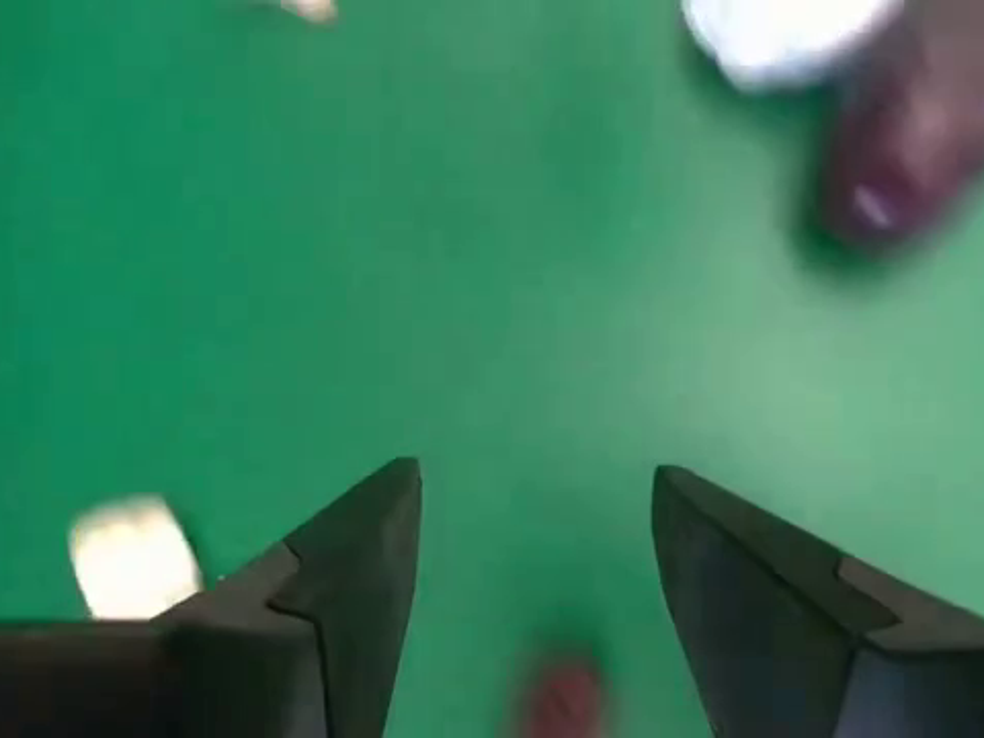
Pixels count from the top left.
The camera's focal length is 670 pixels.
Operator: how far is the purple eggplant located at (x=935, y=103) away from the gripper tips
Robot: 4.9 inches
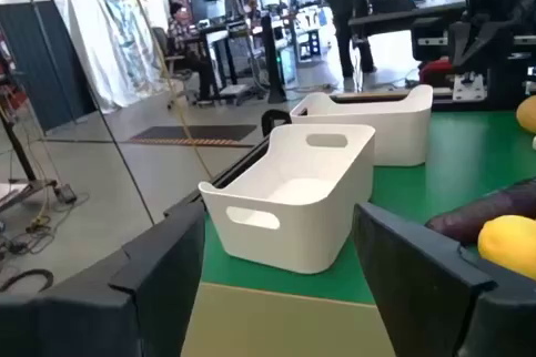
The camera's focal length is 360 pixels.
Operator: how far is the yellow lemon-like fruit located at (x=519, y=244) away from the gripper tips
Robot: 9.9 inches
